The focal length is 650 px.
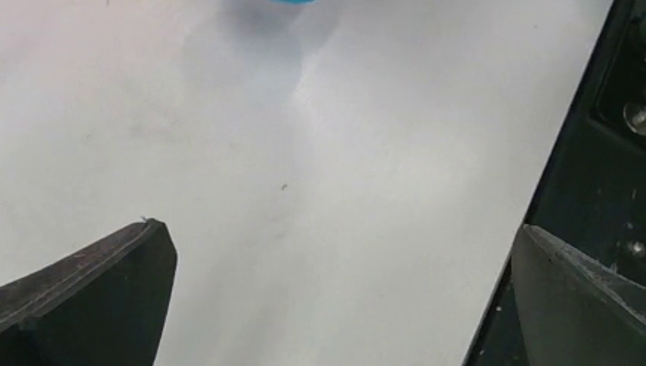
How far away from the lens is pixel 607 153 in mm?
467

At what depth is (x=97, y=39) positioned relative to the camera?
0.406 metres

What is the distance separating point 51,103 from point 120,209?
77 millimetres

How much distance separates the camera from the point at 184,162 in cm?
39.0

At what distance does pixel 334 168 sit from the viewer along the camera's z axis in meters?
0.412

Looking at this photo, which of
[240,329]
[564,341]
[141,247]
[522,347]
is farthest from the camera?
[522,347]

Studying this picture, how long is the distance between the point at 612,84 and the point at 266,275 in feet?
1.006

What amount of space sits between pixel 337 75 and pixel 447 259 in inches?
5.62

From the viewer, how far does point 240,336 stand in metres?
0.360

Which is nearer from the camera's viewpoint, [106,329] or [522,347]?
[106,329]

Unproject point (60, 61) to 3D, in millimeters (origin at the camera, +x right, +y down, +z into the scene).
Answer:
(-156, -73, 394)

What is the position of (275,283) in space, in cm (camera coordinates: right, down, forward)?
(-2.6, 5.7, 37.6)

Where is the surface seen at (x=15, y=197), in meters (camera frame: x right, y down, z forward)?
(-0.165, 0.008, 0.359)

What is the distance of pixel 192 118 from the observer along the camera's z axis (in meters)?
0.401

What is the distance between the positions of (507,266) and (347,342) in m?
0.121

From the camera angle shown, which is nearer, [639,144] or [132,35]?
[132,35]

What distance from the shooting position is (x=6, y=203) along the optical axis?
1.172 feet

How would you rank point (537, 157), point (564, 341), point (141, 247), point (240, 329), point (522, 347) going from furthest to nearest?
1. point (537, 157)
2. point (522, 347)
3. point (240, 329)
4. point (141, 247)
5. point (564, 341)

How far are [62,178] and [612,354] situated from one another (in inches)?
13.34

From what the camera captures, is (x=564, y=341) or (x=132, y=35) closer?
(x=564, y=341)

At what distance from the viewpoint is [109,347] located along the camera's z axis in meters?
0.117

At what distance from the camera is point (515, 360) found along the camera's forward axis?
0.391 metres
